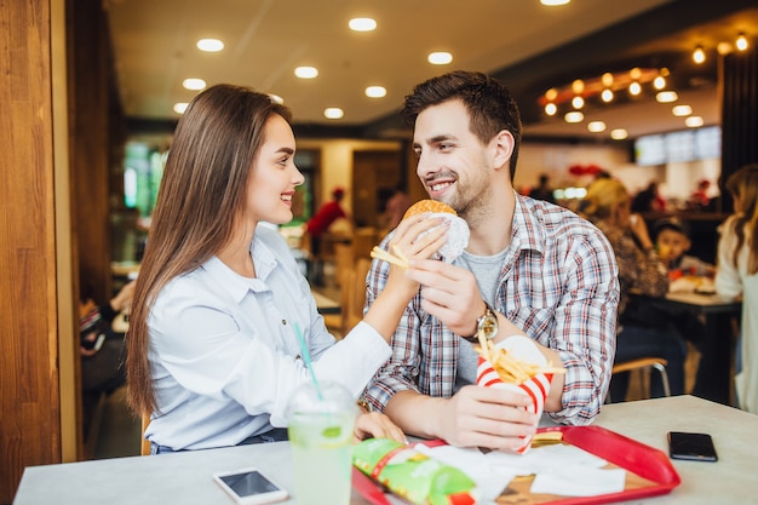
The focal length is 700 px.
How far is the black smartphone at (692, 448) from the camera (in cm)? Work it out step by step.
Opposite edges: (668, 445), (715, 449)
Physical size across the line of sight ≈ 9.0 cm
Size in the image = √((715 - 668)² + (449 - 445)²) = 47 px
Depth = focal length · physical size / size in the image = 700 · 9.0 / 47 = 134.0 cm
